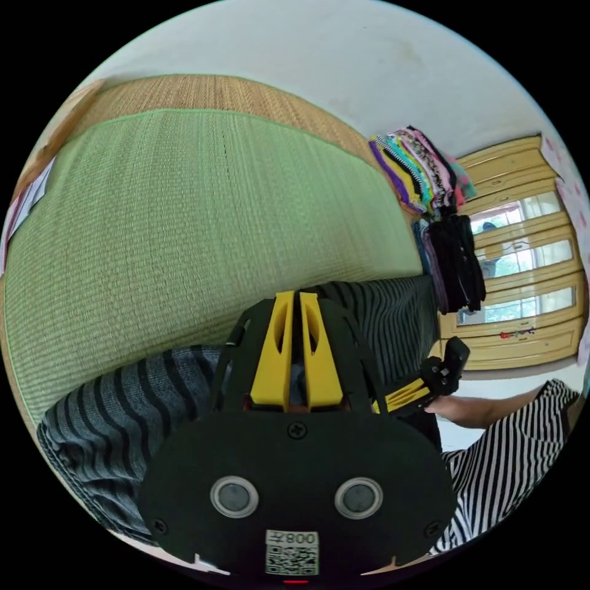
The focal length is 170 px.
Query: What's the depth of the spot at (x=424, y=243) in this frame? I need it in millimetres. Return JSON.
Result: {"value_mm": 579}
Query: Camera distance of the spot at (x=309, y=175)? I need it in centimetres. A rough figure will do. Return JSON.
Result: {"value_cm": 29}
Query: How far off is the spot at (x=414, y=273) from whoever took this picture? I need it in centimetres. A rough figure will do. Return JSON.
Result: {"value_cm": 57}
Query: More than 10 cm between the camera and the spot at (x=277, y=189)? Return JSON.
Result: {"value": true}
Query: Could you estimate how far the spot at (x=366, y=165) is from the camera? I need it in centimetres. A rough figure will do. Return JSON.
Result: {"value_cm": 47}
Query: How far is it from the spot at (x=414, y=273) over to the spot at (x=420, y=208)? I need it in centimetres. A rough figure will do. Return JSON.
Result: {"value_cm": 38}
